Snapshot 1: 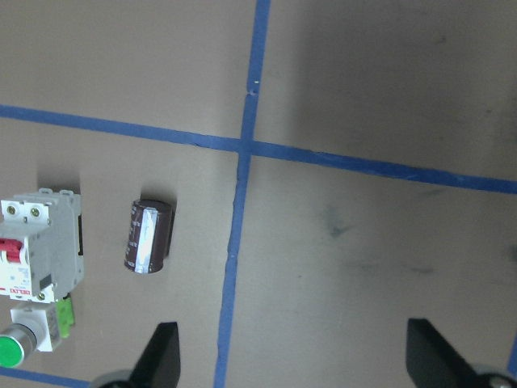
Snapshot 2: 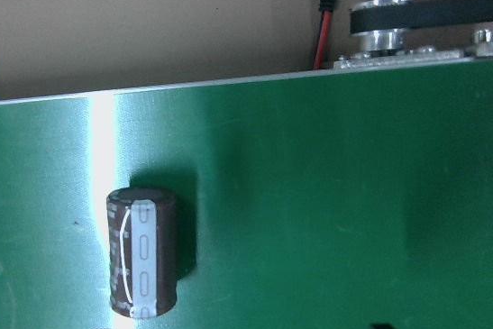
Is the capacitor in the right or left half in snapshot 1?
Left

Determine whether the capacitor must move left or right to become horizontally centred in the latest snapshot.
Right

